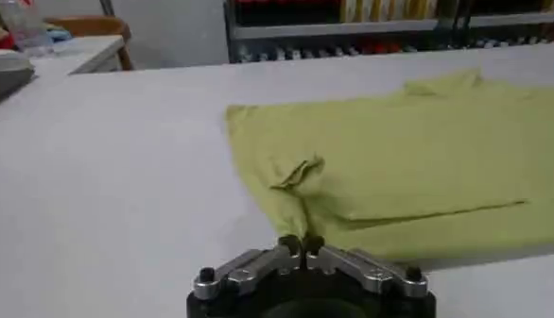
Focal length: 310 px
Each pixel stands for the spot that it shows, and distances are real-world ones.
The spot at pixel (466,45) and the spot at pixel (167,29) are 63 in apart.
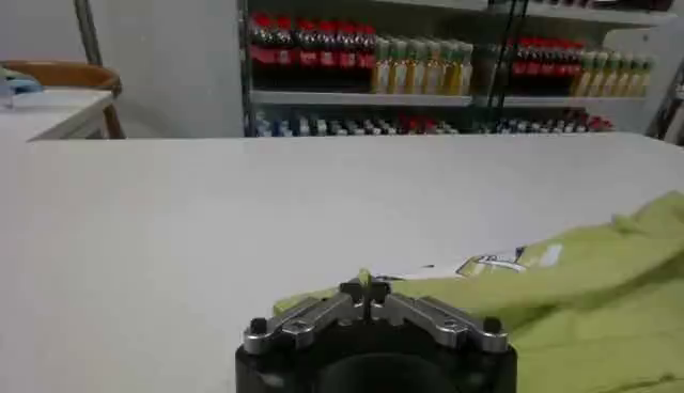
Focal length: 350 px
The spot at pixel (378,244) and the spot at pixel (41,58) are 75 in apart.
